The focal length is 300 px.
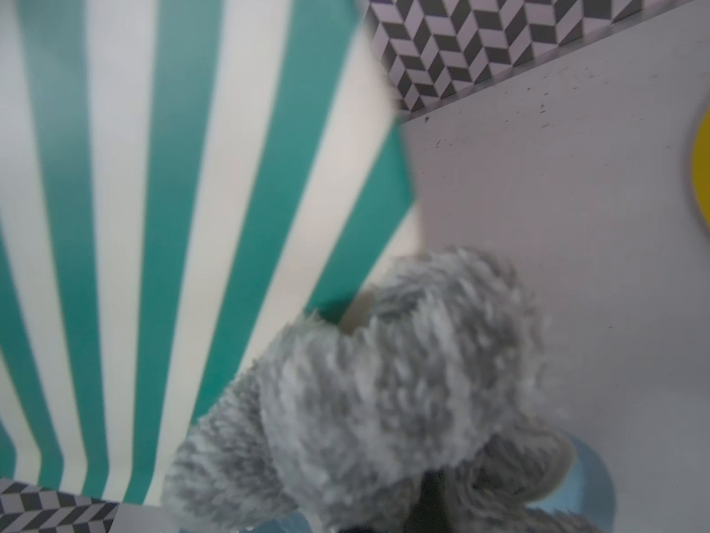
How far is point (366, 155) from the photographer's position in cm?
5.6

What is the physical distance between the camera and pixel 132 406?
0.415ft

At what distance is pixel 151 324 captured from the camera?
9.7 cm

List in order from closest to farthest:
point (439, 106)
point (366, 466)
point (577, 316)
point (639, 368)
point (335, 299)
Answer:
point (366, 466), point (335, 299), point (639, 368), point (577, 316), point (439, 106)

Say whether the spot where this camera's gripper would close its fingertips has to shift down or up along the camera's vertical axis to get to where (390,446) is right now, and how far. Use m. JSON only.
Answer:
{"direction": "up", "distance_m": 0.022}

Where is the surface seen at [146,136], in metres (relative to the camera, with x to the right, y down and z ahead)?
(-0.042, -0.024, 0.062)

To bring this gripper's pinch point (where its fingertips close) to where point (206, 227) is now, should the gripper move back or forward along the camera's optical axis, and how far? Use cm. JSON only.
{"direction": "back", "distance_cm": 2.2}

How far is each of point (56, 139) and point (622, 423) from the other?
0.282m

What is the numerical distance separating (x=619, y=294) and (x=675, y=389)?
0.061m

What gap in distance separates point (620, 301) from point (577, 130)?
15.6cm

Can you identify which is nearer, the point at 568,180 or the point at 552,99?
the point at 568,180

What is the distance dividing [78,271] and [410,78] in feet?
1.325

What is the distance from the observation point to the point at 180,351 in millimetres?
103

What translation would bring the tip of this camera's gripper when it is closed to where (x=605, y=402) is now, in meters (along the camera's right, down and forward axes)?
(0.160, 0.031, 0.094)

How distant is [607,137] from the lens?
9.93 inches

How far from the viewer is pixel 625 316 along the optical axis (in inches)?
7.83

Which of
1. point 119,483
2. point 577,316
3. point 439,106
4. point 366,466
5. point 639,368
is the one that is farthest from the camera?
point 439,106

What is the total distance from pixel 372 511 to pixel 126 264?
83 millimetres

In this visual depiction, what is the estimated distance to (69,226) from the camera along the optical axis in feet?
0.250

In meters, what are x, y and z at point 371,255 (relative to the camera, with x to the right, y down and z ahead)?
(0.004, -0.002, 0.067)

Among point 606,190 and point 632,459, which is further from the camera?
point 606,190

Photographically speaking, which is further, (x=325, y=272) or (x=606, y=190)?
(x=606, y=190)

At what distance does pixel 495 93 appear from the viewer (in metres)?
0.341

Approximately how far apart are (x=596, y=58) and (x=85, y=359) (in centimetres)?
43.6

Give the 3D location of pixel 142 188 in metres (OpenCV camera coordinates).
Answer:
(-0.047, -0.016, 0.068)

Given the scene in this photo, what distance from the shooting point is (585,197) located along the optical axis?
0.800 feet

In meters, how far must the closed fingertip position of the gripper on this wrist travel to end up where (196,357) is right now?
0.064
